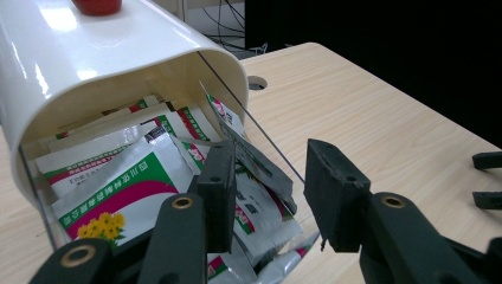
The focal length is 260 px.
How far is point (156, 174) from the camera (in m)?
0.12
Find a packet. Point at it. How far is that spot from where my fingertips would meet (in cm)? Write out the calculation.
Where the fingertips would meet: at (273, 159), depth ~ 11.4 cm
Packet: at (109, 210), depth ~ 12.1 cm
Forward = object depth - fingertip depth = 12.1 - 11.4 = 0.7 cm
Right of the fingertips ~ -7.7 cm
Down from the fingertips ~ 2.5 cm
Total distance = sqrt(forward**2 + right**2 + down**2) = sqrt(0.7**2 + (-7.7)**2 + 2.5**2) = 8.1 cm
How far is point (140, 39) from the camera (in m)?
0.13
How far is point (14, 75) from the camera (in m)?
0.12
